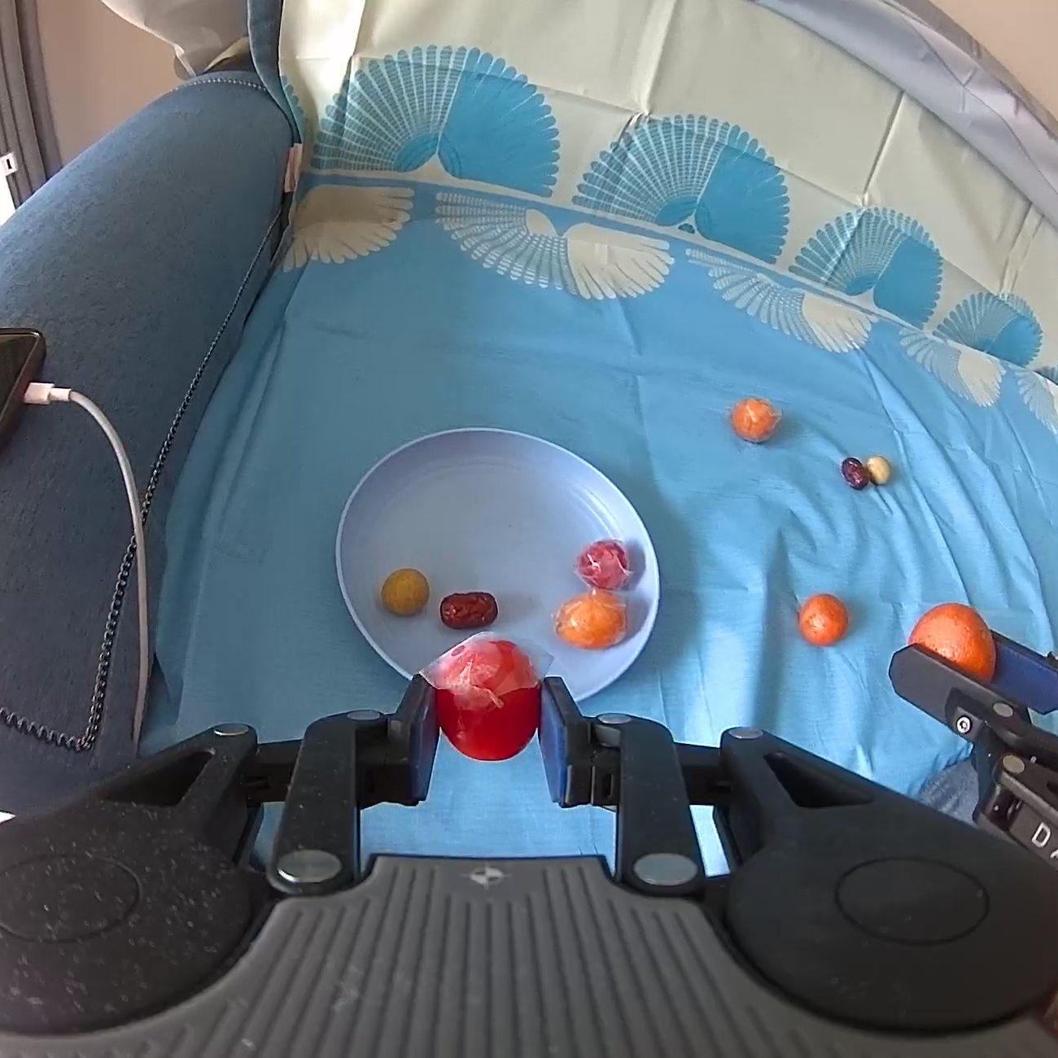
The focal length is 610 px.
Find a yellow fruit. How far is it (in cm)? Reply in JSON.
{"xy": [407, 589], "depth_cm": 33.2}
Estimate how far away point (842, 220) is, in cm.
58.4
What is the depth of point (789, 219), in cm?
59.3
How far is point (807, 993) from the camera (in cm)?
3.7
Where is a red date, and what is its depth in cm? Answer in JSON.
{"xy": [465, 608], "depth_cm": 33.5}
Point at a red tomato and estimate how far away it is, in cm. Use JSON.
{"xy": [488, 684], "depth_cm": 13.7}
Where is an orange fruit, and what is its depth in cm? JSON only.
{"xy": [954, 630], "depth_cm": 15.3}
